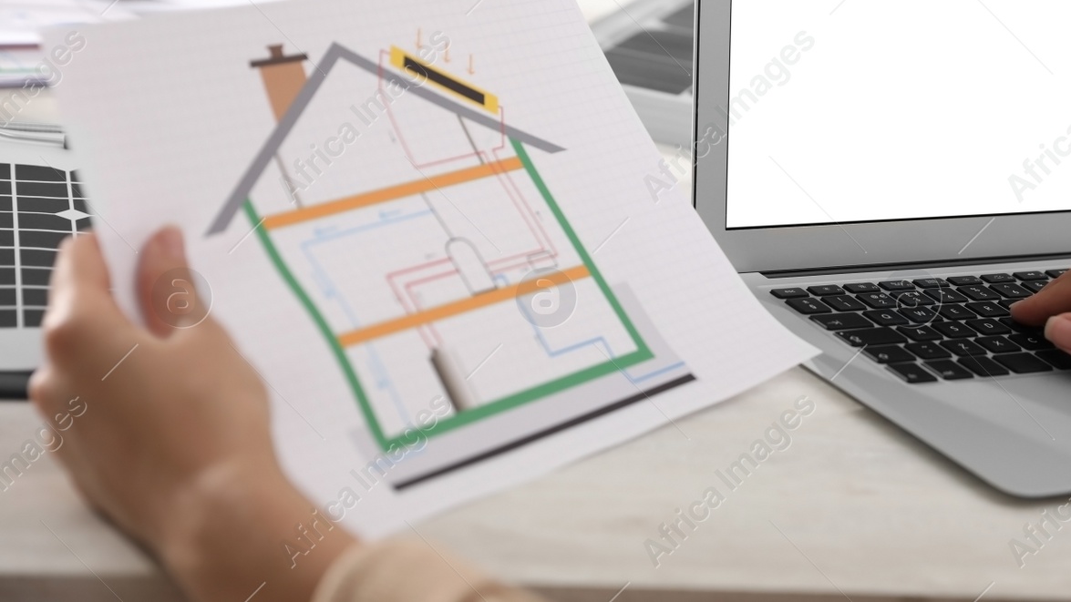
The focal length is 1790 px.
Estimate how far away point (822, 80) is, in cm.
79.8
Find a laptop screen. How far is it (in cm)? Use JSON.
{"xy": [962, 24], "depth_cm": 83.4}
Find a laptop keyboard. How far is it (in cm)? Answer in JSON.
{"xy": [940, 324], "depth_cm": 75.7}
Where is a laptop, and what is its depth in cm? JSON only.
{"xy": [973, 103], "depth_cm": 83.4}
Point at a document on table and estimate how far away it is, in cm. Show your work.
Position in the image: (419, 228)
Edge pixels: (51, 35), (740, 391)
Size in pixels = √((740 − 51)² + (391 − 35)²) = 776 px
True size ≈ 28.5 cm
Distance from the camera = focal length × true size ÷ size in pixels = 1790 × 28.5 ÷ 776 = 65.7 cm
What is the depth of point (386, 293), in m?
0.644
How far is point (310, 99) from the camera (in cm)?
66.6
